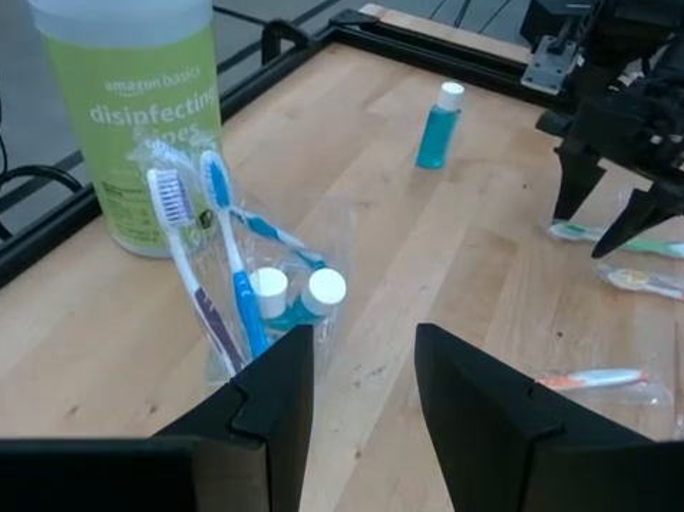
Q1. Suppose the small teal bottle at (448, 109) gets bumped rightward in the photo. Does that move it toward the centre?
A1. No

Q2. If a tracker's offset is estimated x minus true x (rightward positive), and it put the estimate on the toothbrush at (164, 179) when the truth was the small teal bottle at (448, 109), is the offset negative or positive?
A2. Negative

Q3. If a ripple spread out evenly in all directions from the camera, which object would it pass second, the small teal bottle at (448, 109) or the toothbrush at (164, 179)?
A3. The small teal bottle

